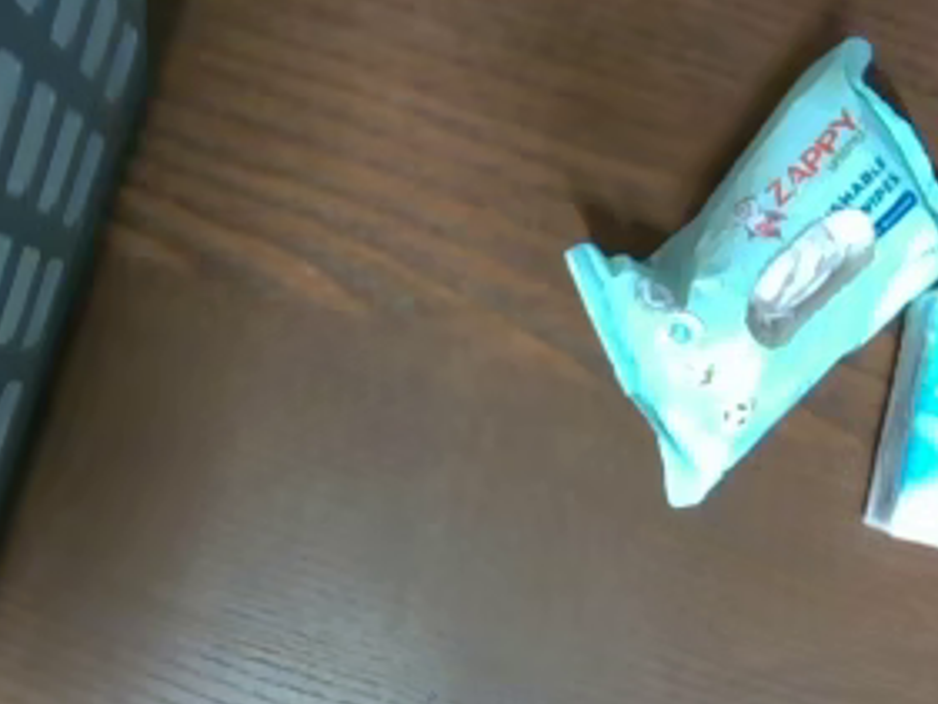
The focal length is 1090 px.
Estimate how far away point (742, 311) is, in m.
0.297
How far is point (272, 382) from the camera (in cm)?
34.9
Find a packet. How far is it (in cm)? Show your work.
Position in the image: (826, 235)
Endpoints: (621, 385), (927, 154)
Size in pixels = sqrt((927 - 621)**2 + (385 - 154)**2) = 383 px
True size ~ 10.5 cm
Distance = focal length * true size / size in pixels = 1090 * 10.5 / 383 = 29.9 cm
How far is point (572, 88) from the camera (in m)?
0.339
